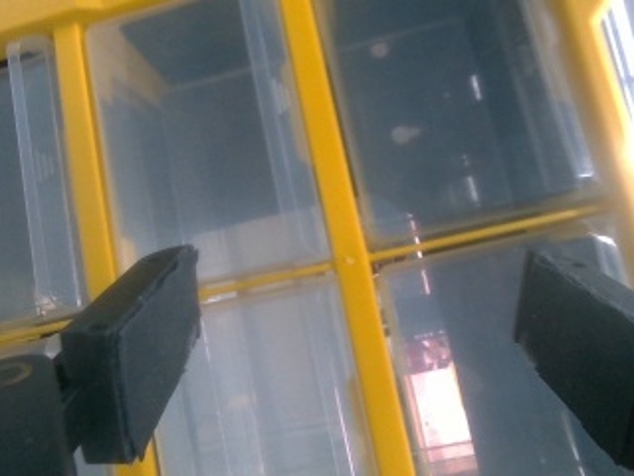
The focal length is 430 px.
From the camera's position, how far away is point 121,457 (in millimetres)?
67

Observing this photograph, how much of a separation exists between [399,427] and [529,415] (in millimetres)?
46

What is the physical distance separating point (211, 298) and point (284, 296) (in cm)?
2.9

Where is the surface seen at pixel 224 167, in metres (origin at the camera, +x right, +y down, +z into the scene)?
(-0.037, -0.028, 0.172)

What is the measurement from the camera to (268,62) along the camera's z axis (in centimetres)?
16.0

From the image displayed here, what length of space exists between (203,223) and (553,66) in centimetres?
14.0

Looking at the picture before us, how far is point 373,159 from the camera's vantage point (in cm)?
16.4

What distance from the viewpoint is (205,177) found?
0.173 metres

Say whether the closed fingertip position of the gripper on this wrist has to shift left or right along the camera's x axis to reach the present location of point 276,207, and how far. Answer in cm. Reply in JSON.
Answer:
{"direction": "left", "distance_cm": 2.4}

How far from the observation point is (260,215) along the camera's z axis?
0.552 feet

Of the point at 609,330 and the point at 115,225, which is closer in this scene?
the point at 609,330

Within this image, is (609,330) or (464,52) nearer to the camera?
(609,330)

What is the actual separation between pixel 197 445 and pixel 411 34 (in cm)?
17.9

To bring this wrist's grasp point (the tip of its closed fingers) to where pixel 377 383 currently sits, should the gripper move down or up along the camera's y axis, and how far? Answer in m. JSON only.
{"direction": "down", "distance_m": 0.043}

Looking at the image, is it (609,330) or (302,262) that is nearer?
(609,330)

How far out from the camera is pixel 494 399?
152 mm

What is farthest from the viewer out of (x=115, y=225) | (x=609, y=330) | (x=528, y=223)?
(x=115, y=225)

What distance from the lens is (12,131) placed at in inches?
7.36

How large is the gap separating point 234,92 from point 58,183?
0.259ft

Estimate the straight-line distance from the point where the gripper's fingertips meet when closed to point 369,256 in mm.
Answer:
43

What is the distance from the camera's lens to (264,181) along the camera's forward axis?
0.170 metres

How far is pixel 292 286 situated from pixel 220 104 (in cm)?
7.9

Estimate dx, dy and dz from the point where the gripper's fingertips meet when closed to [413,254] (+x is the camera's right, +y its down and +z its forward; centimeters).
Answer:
(2.6, 0.0, 4.5)

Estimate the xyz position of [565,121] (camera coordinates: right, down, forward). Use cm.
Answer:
(8.5, -4.0, 14.7)

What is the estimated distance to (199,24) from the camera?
0.582 feet

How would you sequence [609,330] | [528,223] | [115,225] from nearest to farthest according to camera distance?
[609,330], [528,223], [115,225]

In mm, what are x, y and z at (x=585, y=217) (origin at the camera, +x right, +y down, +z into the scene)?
(90, -7, 144)
